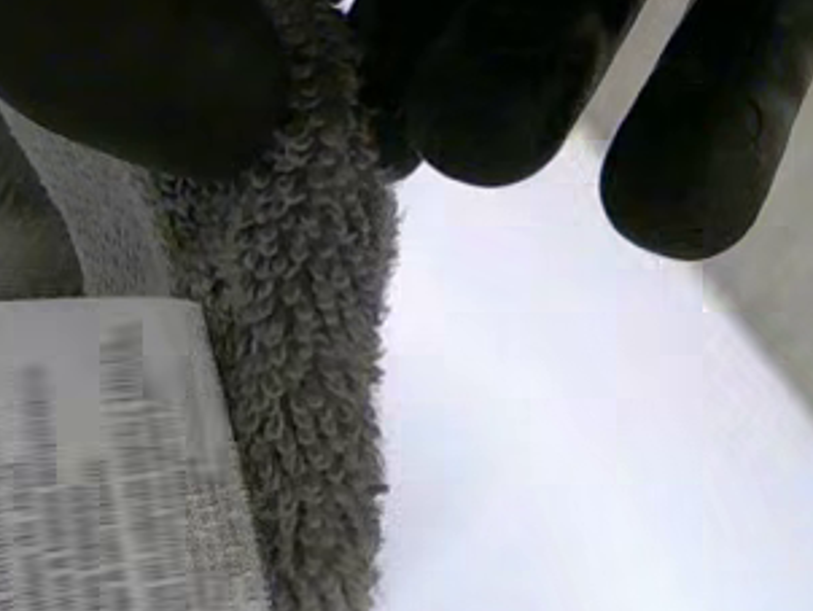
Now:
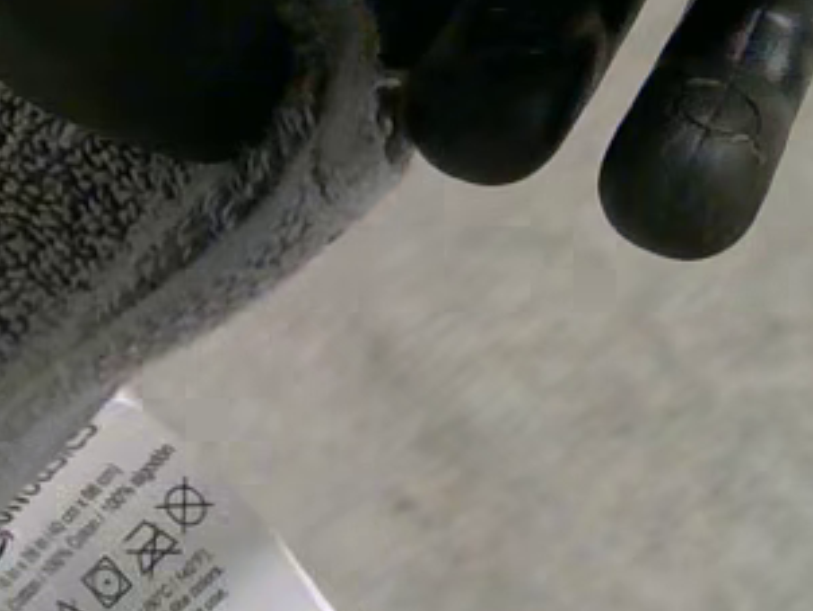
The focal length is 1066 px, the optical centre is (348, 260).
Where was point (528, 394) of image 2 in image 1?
out of view
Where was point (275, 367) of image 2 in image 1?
out of view
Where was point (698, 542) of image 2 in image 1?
out of view
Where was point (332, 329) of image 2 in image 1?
out of view
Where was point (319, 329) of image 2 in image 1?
out of view
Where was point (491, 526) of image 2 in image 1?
out of view
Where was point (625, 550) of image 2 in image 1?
out of view
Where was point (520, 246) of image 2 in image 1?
out of view
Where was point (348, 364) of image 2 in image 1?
out of view
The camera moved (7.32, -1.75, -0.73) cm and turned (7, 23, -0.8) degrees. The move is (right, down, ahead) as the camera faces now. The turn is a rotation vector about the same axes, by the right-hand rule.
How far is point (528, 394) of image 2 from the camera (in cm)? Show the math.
Same point in image 1: out of view, so can't triangulate
Depth by eye ≈ 65.6 cm
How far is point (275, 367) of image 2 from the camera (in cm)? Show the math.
Same point in image 1: out of view, so can't triangulate
Depth by eye ≈ 69.7 cm
